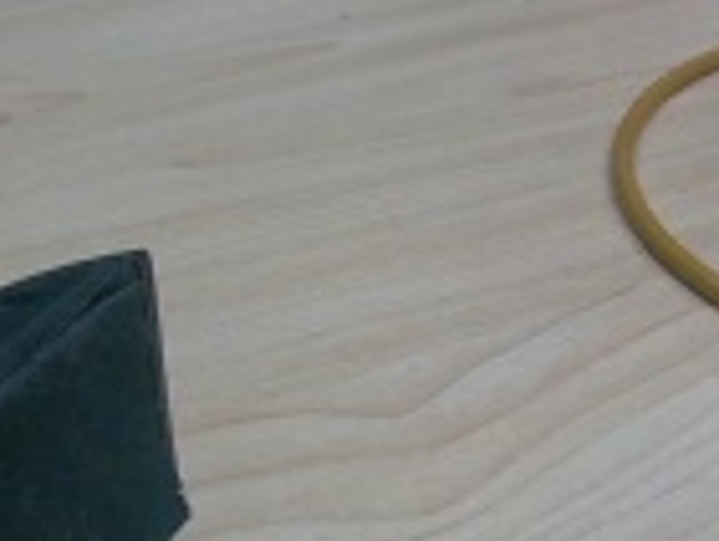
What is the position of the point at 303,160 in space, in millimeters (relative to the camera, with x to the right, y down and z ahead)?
(-13, -28, 286)

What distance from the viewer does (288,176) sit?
0.28m

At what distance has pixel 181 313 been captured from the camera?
0.24 meters

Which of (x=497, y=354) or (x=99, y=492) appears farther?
(x=497, y=354)

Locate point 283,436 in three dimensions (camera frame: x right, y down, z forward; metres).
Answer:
(-0.013, 0.030, 0.205)

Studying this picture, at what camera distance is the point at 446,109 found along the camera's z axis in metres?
0.30

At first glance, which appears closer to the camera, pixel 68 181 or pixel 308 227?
pixel 308 227

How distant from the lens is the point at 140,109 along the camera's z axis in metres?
0.32

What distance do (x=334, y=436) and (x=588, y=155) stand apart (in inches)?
4.33

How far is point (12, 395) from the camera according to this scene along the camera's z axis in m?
0.07

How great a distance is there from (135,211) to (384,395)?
0.09 meters

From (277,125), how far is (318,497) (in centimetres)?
13.6

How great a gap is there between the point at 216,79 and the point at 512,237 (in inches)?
4.71

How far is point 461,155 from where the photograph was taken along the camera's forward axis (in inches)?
11.02

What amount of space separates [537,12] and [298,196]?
0.401 ft

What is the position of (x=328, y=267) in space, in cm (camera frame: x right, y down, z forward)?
(-0.5, -0.1, 24.6)

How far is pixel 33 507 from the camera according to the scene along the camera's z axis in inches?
3.02

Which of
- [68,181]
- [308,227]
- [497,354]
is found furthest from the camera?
[68,181]

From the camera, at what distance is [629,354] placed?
21.1 cm

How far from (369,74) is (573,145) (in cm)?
7.2

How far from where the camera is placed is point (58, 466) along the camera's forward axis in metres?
0.08

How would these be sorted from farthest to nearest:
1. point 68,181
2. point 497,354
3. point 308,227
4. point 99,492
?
1. point 68,181
2. point 308,227
3. point 497,354
4. point 99,492
